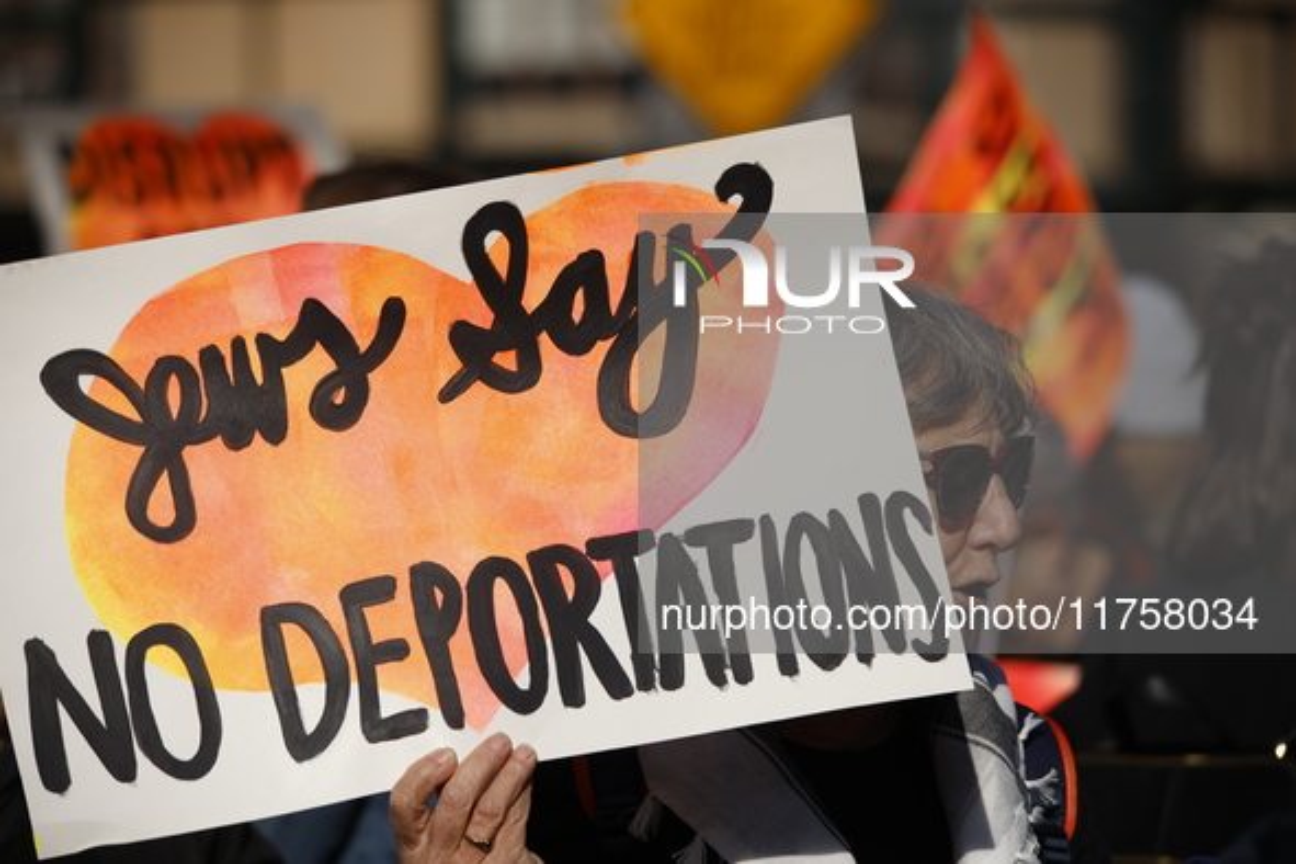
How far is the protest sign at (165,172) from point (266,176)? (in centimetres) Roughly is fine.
18 centimetres

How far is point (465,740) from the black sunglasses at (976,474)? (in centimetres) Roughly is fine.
38 centimetres

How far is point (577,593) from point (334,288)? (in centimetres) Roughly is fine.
26 centimetres

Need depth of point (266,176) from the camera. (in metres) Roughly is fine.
3.68 metres

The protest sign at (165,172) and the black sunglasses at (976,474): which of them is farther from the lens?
the protest sign

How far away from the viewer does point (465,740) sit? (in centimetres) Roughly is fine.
154 centimetres

